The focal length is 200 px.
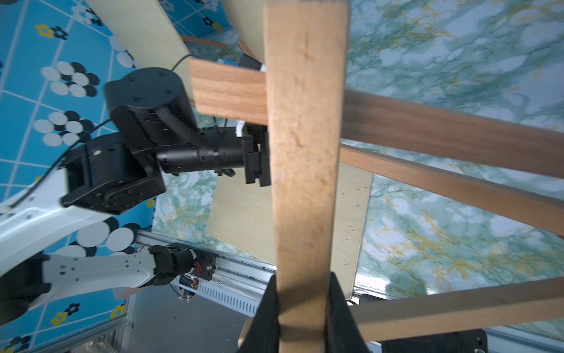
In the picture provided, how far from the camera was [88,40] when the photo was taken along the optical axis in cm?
60.4

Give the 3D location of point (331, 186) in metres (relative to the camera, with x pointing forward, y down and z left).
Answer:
(0.064, 0.004, -0.013)

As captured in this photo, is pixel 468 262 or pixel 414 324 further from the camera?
pixel 468 262

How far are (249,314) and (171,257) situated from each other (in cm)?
24.6

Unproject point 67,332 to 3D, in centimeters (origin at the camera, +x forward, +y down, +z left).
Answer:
(59.7, 44.7, 68.2)

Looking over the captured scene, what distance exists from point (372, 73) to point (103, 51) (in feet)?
2.73

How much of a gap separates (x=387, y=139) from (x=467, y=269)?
407 millimetres

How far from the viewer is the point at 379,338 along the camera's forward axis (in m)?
0.12

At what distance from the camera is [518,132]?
0.08m

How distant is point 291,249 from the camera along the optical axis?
2.86 inches

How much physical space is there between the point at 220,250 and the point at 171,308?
0.25 metres

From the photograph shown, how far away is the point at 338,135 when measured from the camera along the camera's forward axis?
59 millimetres

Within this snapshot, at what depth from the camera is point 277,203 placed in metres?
0.07

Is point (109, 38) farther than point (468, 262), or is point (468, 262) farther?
point (109, 38)

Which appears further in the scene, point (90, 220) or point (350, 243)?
point (350, 243)

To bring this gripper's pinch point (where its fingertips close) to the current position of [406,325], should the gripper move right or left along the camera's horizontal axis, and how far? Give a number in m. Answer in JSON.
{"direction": "right", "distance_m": 0.068}

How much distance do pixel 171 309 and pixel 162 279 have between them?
7.53 inches

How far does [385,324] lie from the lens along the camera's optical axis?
122mm

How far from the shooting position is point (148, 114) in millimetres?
189

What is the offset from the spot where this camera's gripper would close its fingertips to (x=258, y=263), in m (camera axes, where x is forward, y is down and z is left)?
(0.407, 0.165, 0.087)

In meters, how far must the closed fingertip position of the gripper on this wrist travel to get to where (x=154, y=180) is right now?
0.23

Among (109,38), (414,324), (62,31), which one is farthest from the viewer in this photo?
(109,38)

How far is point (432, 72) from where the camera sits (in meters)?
0.41

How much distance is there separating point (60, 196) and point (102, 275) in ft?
0.86

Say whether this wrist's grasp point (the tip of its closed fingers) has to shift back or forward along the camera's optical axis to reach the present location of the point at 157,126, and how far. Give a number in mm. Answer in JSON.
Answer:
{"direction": "forward", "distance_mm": 108}

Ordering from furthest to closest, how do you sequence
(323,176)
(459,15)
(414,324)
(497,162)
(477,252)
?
(459,15)
(477,252)
(414,324)
(497,162)
(323,176)

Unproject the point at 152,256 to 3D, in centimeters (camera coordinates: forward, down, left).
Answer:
(48.6, 19.2, 34.9)
